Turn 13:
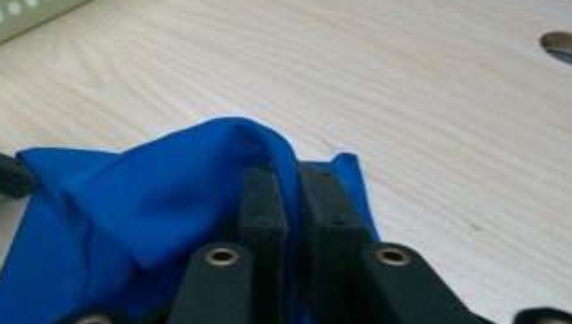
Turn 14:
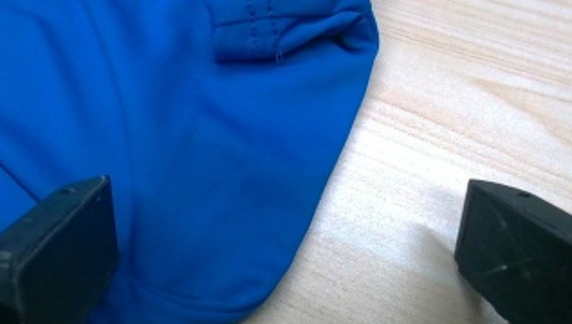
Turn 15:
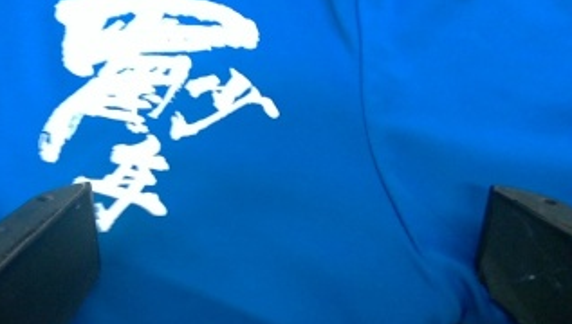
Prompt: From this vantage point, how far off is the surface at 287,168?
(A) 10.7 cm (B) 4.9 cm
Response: A

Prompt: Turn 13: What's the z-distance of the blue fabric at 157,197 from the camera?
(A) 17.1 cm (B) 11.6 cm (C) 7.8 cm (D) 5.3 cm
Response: B

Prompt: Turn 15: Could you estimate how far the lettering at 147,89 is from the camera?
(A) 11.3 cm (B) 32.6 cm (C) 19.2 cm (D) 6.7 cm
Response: A

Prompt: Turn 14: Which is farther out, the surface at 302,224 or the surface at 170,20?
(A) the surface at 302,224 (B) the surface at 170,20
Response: B

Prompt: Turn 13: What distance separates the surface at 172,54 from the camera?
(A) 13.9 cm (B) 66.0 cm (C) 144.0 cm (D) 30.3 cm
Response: D

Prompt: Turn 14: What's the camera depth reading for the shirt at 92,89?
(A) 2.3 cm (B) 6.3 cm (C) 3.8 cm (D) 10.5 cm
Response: D

